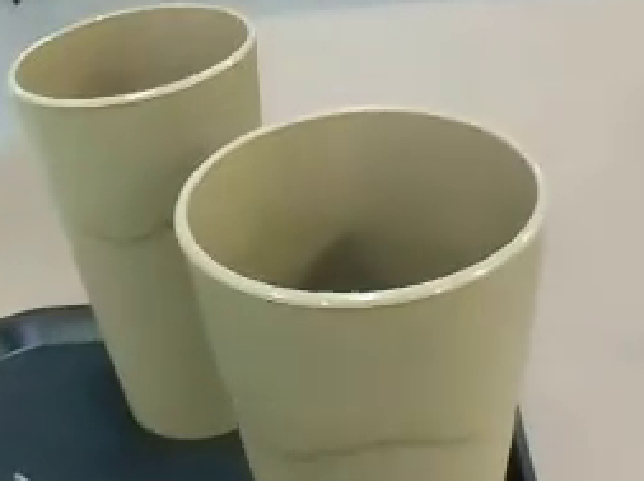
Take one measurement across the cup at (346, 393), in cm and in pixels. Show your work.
Real span ~ 7.0 cm
Edge pixels: (239, 425), (527, 340)
Span in the image = sqrt((527 - 239)**2 + (425 - 340)**2) = 300 px
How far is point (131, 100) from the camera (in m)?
0.27
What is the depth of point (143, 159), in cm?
28.4
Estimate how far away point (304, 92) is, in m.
0.63
